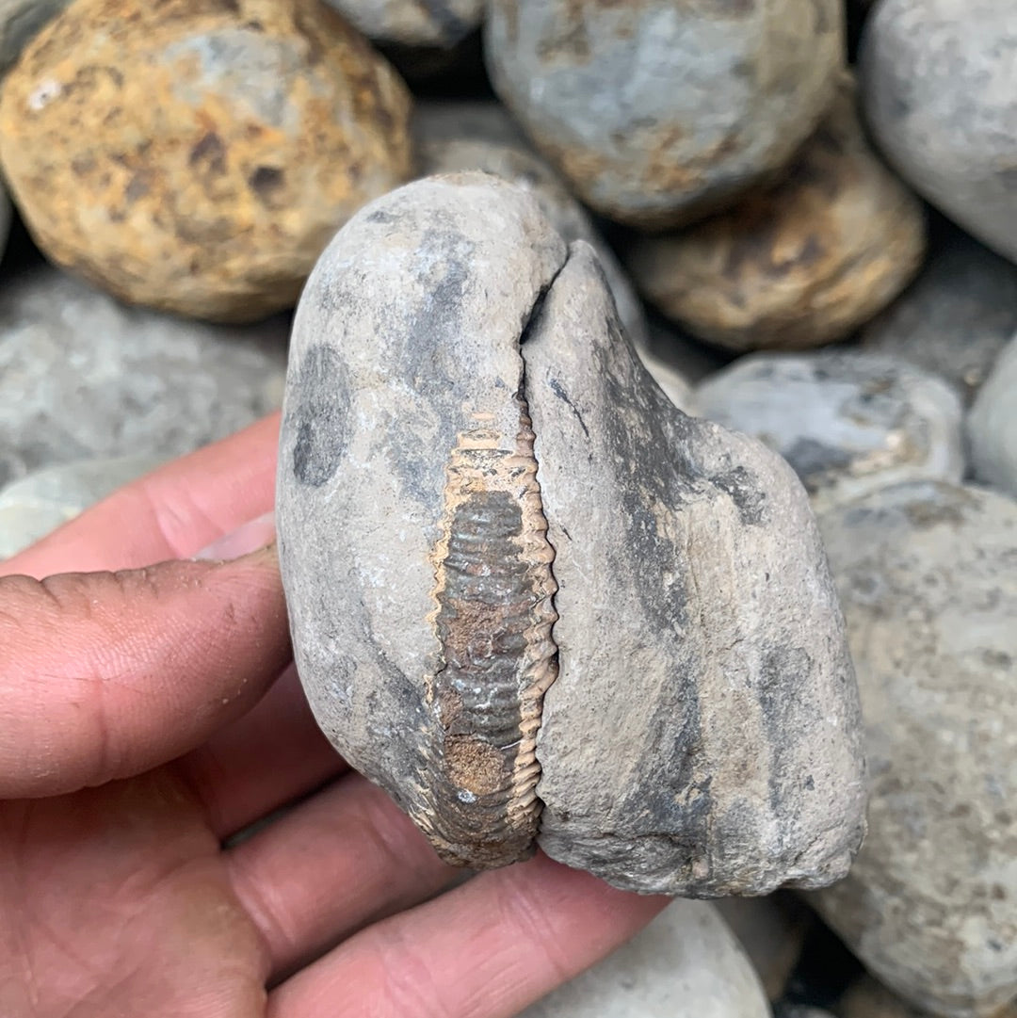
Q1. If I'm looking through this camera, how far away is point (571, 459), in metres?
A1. 0.181 m

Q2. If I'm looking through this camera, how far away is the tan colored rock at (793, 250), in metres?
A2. 0.275 m

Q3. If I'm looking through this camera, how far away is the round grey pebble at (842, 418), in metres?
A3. 0.268 m

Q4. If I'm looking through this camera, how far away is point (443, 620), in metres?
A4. 0.179 m

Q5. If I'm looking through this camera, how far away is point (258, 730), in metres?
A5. 0.242 m

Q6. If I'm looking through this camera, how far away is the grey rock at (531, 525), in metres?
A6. 0.179 m

